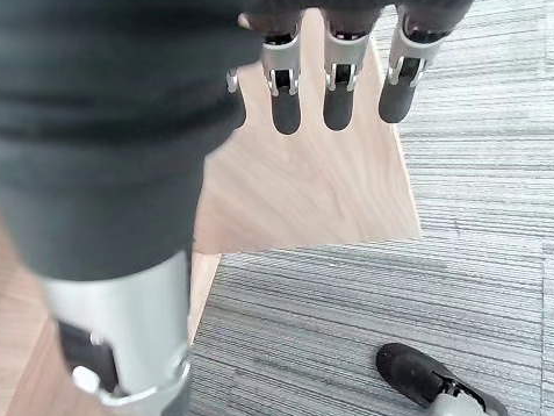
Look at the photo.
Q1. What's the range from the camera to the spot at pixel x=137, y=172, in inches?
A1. Maybe 1.8 inches.

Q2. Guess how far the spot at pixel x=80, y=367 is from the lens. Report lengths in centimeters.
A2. Depth: 6.1 centimeters.

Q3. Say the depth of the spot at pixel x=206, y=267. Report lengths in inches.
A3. 28.3 inches.

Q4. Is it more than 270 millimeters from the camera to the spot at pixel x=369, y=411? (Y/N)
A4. Y

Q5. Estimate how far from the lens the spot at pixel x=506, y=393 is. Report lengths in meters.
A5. Looks like 0.496 meters.

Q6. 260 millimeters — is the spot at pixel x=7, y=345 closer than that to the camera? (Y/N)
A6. N

